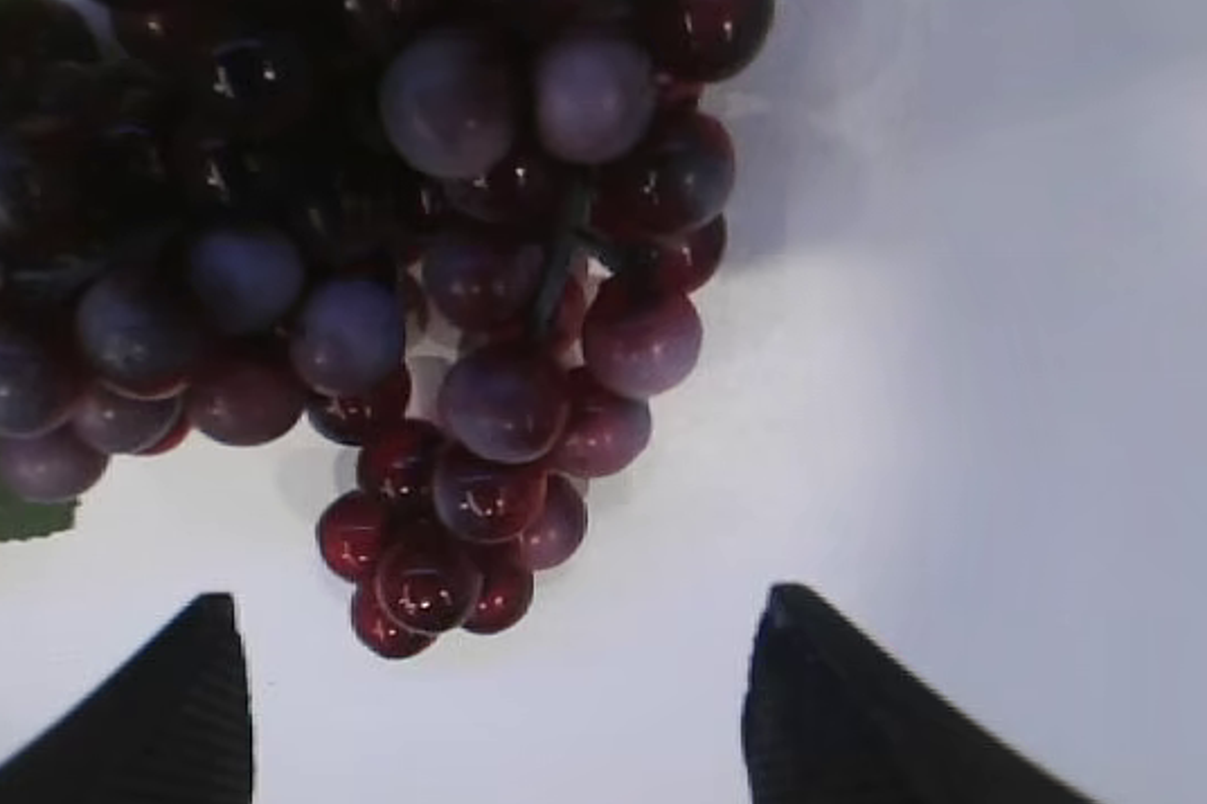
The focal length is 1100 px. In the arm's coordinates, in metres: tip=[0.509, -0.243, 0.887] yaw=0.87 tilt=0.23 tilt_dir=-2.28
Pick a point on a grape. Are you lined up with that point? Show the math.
Grape: pixel (388, 228)
Spot straight below the gripper: (557, 428)
Offset right in the image ~ -0.029 m
Offset up in the image ~ 0.025 m
Image right, in the arm's axes = (cos(yaw), sin(yaw)) = (cos(0.87), sin(0.87)) = (0.645, 0.764)
Image up, in the arm's axes = (-sin(yaw), cos(yaw)) = (-0.764, 0.645)
Move = offset right * image right + offset up * image up = -0.029 * (0.645, 0.764) + 0.025 * (-0.764, 0.645) = (-0.038, -0.006) m
New position = tip + move = (0.509, -0.243) + (-0.038, -0.006) = (0.471, -0.249) m
Length of the move = sqrt((-0.038)**2 + (-0.006)**2) = 0.038 m
Lined up (within 0.02 m)? 0.038 >= 0.02, so no
